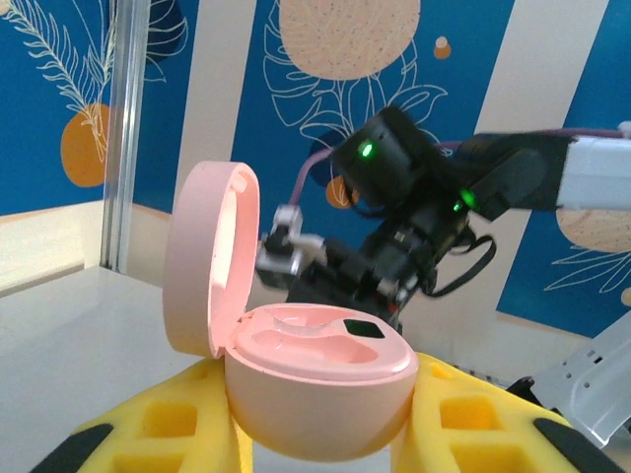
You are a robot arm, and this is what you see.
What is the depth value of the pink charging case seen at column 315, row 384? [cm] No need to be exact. Somewhere near 6 cm.
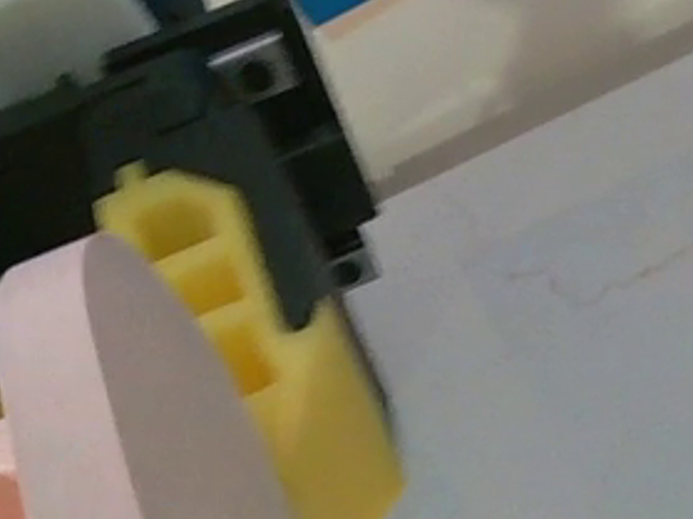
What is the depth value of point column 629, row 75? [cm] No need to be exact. Somewhere near 76 cm.
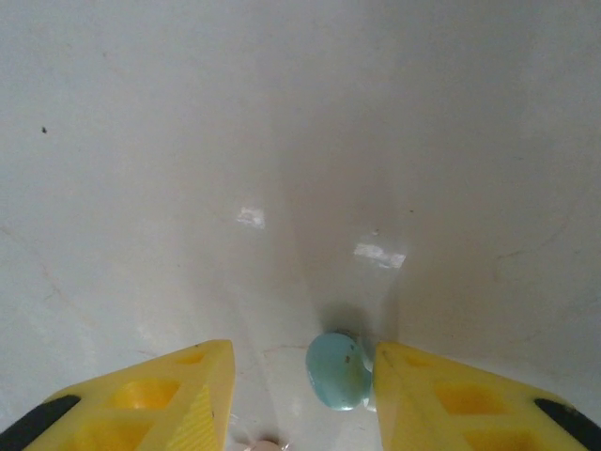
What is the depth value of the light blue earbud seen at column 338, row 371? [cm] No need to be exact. Somewhere near 9 cm.
